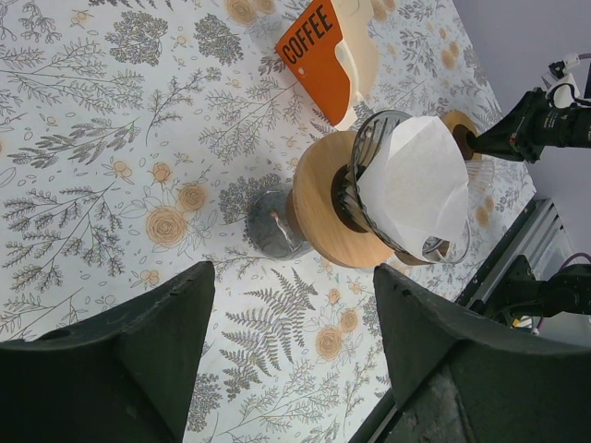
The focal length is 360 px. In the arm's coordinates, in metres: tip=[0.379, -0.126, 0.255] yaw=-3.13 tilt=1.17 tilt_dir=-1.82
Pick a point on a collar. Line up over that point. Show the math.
Collar: pixel (319, 215)
Where the gripper would land: (164, 290)
Gap right in the picture ≈ 0.086 m
Gap up in the picture ≈ 0.058 m
Picture right, in the arm's axes = (cos(yaw), sin(yaw)) = (cos(-3.13), sin(-3.13)) = (-1.000, -0.012)
Picture up, in the arm's axes = (-sin(yaw), cos(yaw)) = (0.012, -1.000)
Move = gap right × picture right + gap up × picture up = 0.086 × (-1.000, -0.012) + 0.058 × (0.012, -1.000) = (-0.085, -0.059) m
Target = tip + move = (0.379, -0.126) + (-0.085, -0.059) = (0.294, -0.185) m
Distance to move = √((-0.085)² + (-0.059)²) = 0.103 m
Lined up already (within 0.02 m)? 0.103 ≥ 0.02, so no
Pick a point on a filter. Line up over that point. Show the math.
Filter: pixel (413, 189)
Where the gripper would land: (164, 290)
Gap right in the picture ≈ 0.106 m
Gap up in the picture ≈ 0.062 m
Picture right, in the arm's axes = (cos(yaw), sin(yaw)) = (cos(-3.13), sin(-3.13)) = (-1.000, -0.012)
Picture up, in the arm's axes = (-sin(yaw), cos(yaw)) = (0.012, -1.000)
Move = gap right × picture right + gap up × picture up = 0.106 × (-1.000, -0.012) + 0.062 × (0.012, -1.000) = (-0.105, -0.063) m
Target = tip + move = (0.379, -0.126) + (-0.105, -0.063) = (0.274, -0.189) m
Distance to move = √((-0.105)² + (-0.063)²) = 0.122 m
Lined up already (within 0.02 m)? 0.122 ≥ 0.02, so no
